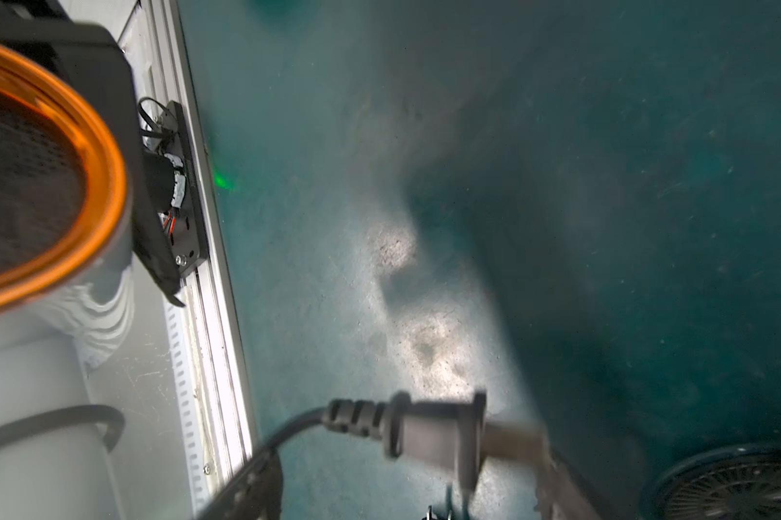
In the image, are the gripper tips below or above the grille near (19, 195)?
Below.
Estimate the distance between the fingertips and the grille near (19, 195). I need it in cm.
12.5 centimeters.
